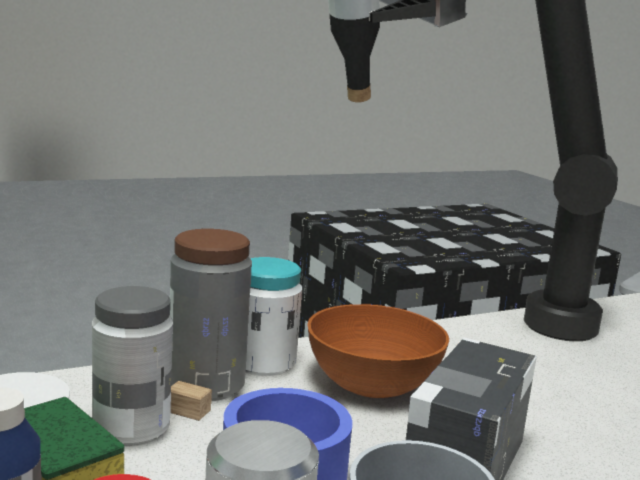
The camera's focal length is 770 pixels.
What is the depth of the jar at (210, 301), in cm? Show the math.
Physical size ≈ 13.8 cm
Edges: (210, 229), (210, 388)
Size in pixels = 388 - 229 = 159 px
Depth = focal length · physical size / size in pixels = 770 · 13.8 / 159 = 66.8 cm
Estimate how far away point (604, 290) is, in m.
1.89
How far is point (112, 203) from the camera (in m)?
4.45
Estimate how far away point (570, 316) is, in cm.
86.8
